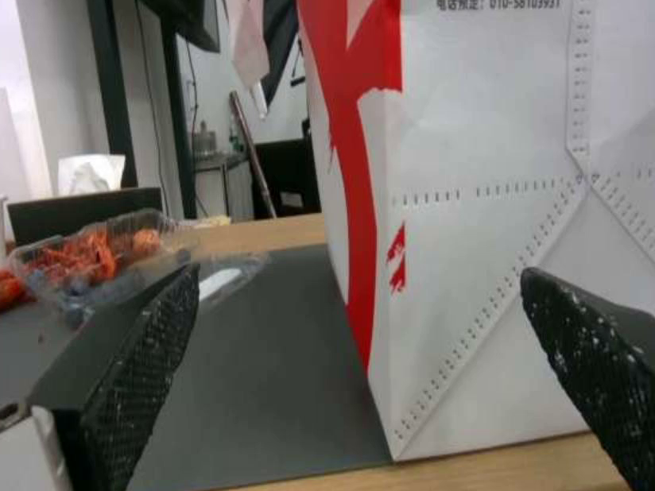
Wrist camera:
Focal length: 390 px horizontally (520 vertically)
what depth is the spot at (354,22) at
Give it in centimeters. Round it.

About 18cm from the camera.

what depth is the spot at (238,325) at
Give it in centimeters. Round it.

About 35cm from the camera.

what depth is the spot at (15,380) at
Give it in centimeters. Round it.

About 31cm from the camera.

